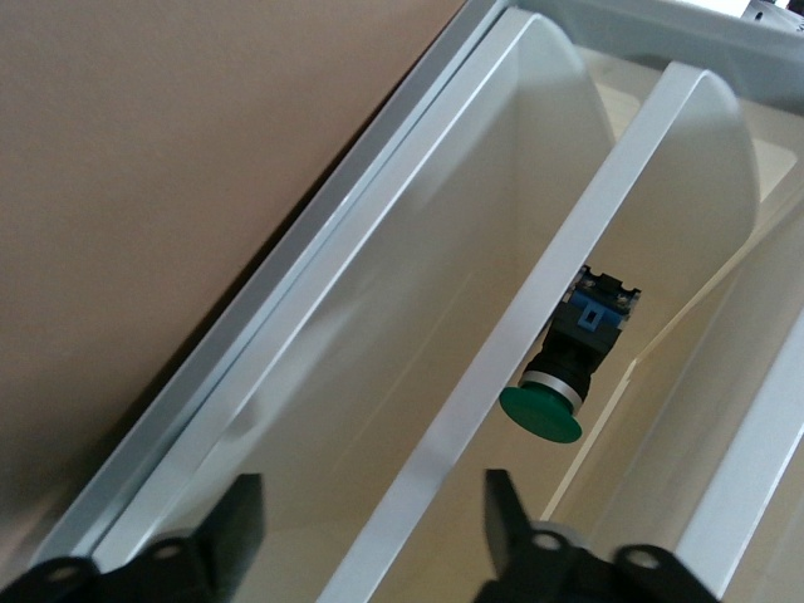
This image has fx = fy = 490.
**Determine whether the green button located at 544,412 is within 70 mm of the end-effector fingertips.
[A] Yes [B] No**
B

